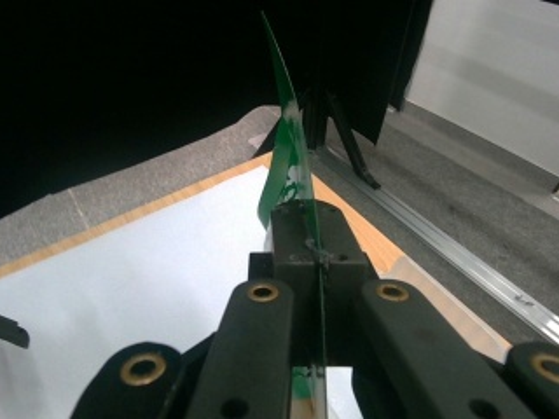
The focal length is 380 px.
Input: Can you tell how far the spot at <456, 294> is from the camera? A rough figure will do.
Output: 1.2 m
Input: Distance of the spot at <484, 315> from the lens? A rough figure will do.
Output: 1.2 m
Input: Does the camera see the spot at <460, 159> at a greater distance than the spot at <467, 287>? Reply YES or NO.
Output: YES
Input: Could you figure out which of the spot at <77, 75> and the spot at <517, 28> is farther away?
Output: the spot at <517, 28>
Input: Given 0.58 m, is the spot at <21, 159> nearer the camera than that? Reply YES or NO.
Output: NO
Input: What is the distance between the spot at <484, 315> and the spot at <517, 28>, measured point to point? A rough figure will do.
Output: 1.0 m
